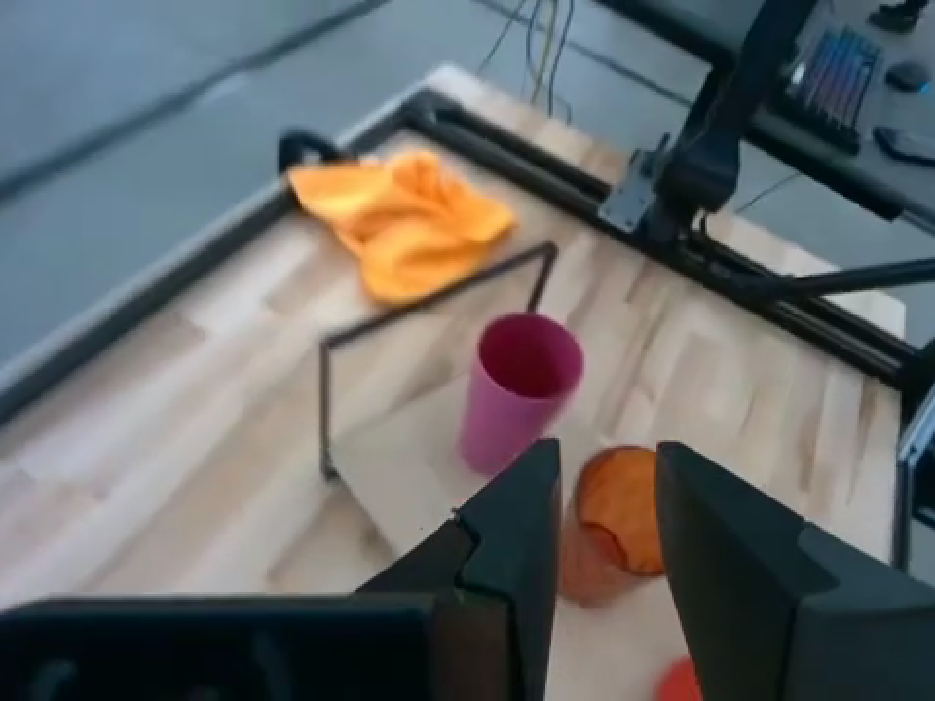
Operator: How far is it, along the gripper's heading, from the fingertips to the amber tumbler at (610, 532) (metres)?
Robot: About 0.276 metres
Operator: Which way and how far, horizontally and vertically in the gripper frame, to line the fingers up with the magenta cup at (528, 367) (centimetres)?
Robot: Left 3.0 centimetres and down 12.2 centimetres
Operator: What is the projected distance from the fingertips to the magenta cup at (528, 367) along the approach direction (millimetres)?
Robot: About 368 millimetres
